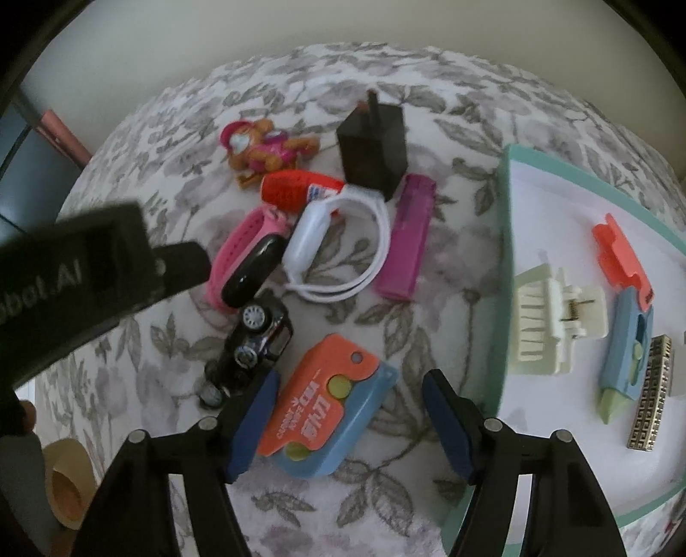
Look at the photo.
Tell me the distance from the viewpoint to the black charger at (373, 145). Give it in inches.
4.5 inches.

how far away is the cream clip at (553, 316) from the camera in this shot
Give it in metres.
0.075 metres.

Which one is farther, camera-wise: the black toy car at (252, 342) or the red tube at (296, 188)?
The red tube.

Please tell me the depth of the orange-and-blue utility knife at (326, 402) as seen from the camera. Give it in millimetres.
107 millimetres.

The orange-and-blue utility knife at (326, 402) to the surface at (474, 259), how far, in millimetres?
108 millimetres.

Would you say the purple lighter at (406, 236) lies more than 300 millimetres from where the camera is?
No.

